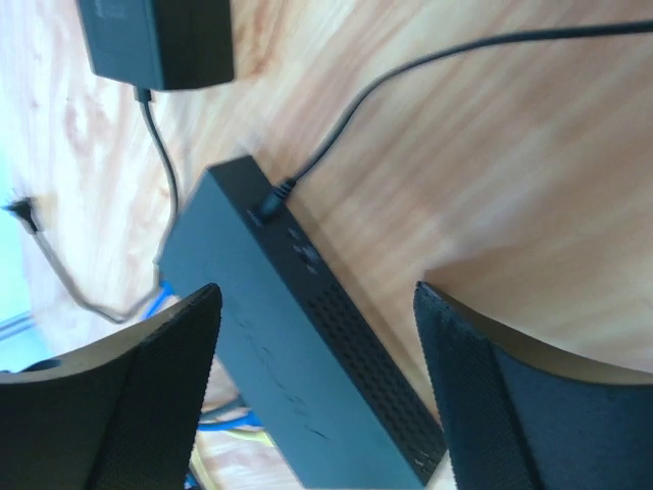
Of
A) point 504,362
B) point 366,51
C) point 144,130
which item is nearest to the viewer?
point 504,362

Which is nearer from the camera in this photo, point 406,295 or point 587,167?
point 587,167

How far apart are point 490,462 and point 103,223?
0.348 meters

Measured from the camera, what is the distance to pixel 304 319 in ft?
0.530

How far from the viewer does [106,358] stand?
8.0 centimetres

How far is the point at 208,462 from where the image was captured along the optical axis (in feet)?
1.330

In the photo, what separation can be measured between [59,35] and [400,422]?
31.4 centimetres

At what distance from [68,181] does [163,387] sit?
0.340m

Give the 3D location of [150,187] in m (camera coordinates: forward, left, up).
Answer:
(0.259, 0.113, 0.037)

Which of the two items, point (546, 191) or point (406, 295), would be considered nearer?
point (546, 191)

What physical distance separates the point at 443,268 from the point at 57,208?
42.7 centimetres

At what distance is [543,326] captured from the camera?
0.405 ft

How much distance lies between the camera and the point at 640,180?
94mm

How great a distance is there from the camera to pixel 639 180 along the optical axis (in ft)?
0.310

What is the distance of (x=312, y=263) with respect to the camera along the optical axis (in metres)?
0.172

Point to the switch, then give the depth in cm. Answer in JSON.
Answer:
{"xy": [275, 357], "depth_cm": 18.9}

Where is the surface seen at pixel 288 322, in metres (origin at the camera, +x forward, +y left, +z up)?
(0.170, 0.015, -0.034)

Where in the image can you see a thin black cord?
[273, 200]

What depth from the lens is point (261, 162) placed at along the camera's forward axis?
180 millimetres
